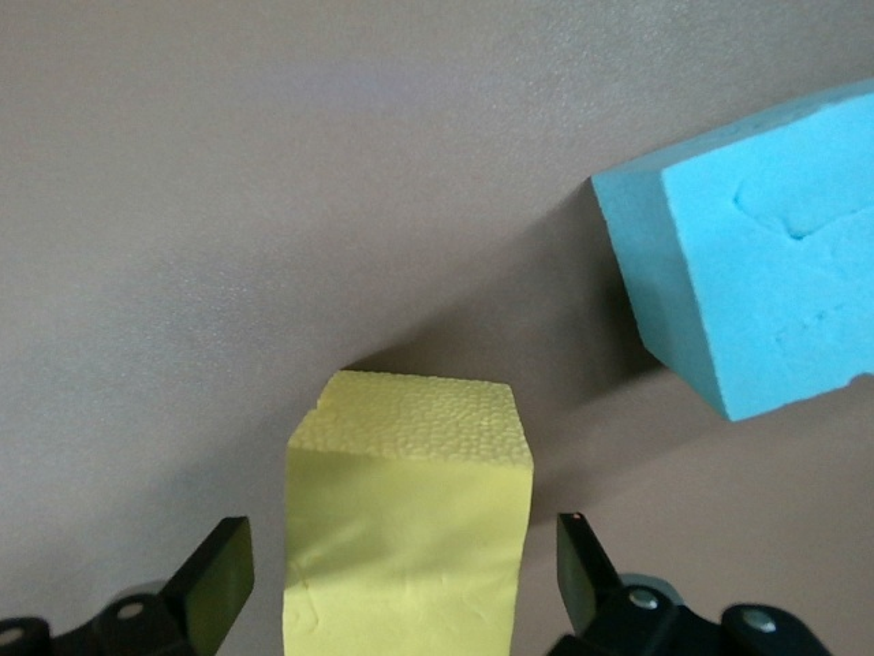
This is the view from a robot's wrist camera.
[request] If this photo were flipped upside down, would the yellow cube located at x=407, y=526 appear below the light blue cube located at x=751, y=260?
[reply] No
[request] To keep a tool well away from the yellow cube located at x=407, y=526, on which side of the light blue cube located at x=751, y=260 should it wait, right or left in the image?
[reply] Right
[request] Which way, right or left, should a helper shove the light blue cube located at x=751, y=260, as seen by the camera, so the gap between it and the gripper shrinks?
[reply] Left
